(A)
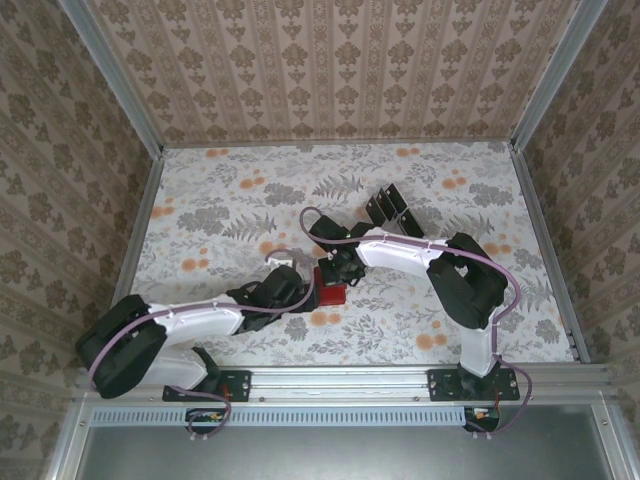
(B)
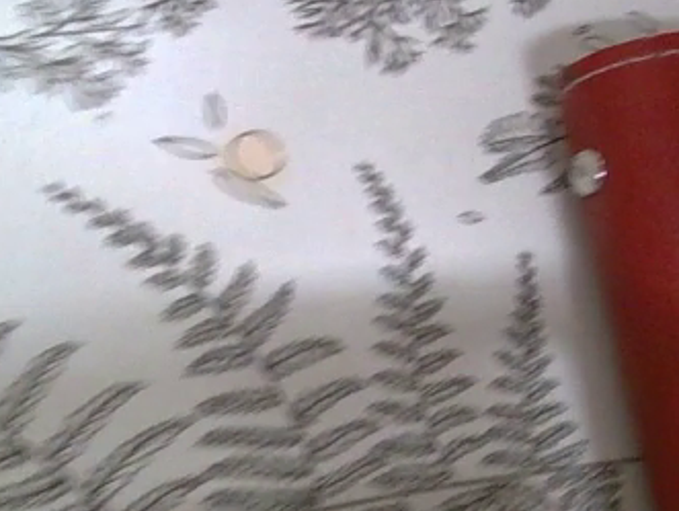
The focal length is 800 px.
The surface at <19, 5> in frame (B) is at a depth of 4 inches.
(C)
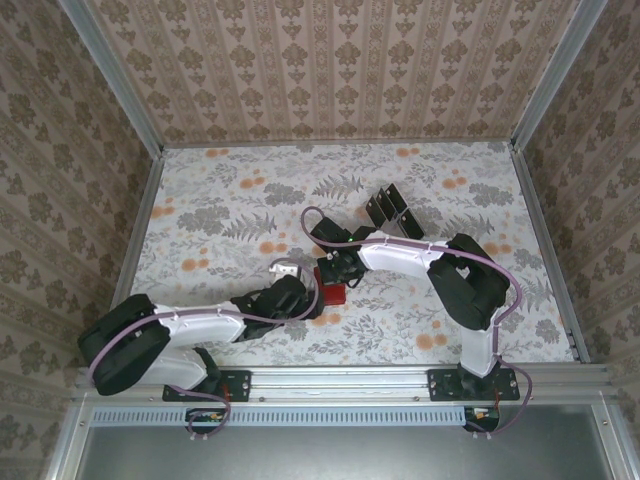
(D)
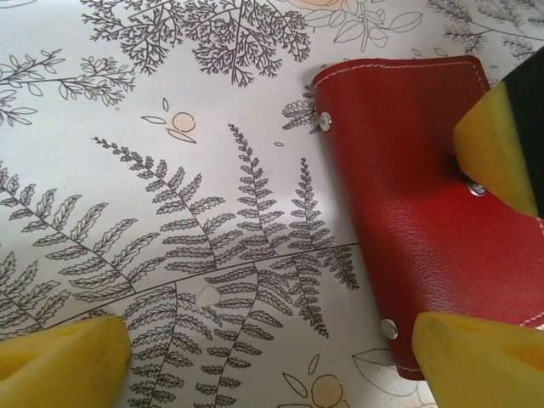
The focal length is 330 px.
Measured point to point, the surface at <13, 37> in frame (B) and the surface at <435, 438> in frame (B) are 3 inches apart.
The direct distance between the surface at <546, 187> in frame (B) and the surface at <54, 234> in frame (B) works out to 3 inches.
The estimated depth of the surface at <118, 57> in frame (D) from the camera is 4 inches.
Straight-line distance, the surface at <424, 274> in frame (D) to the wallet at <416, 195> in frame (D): 1 inch.
